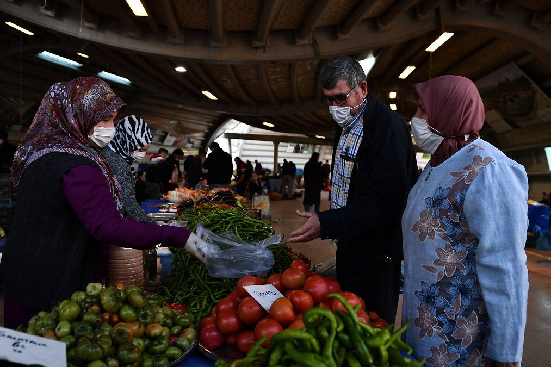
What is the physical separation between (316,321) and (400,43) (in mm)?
8900

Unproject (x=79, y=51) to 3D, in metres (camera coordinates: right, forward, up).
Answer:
(-5.83, 11.03, 3.91)

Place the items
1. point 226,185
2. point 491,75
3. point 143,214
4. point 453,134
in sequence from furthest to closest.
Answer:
point 491,75 > point 226,185 > point 143,214 > point 453,134

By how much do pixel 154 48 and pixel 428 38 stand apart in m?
5.72

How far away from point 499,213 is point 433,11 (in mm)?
6587

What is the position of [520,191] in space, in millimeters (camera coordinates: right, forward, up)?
(986, 1527, -33)

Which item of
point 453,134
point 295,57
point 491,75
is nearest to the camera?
point 453,134

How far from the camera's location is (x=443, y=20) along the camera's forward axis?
22.5 ft

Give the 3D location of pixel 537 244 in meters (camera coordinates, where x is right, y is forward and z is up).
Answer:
(5.83, 8.45, -1.36)

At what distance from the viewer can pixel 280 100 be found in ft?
45.3

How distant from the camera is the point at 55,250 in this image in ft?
5.59

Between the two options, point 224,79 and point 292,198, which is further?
point 292,198

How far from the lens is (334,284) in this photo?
177 cm

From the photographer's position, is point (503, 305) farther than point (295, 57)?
No

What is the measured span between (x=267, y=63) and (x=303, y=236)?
6.99 m

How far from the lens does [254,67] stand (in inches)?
382

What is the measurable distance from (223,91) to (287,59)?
5489 mm

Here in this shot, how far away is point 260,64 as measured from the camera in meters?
8.45

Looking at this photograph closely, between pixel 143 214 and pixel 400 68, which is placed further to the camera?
pixel 400 68

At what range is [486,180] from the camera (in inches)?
60.2

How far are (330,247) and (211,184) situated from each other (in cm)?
322

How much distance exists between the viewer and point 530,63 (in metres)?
10.1

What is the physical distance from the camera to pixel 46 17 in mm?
7298
